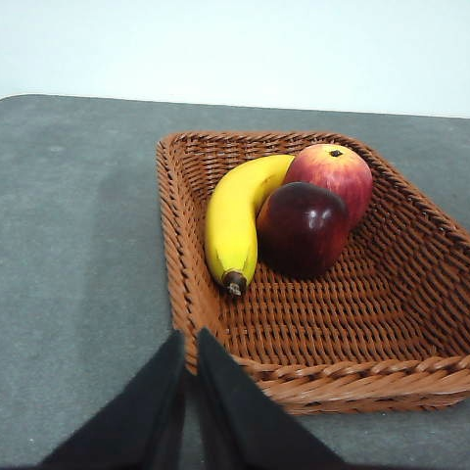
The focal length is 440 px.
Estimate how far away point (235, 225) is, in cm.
30.2
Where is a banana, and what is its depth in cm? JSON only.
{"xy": [234, 221], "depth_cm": 30.5}
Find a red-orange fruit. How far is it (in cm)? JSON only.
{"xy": [331, 167], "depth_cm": 32.9}
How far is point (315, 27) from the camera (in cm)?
62.9
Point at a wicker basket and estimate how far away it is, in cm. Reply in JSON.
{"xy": [360, 378], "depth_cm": 19.0}
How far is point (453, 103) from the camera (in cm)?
69.3
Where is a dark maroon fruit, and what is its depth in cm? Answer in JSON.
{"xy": [305, 227], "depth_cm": 29.2}
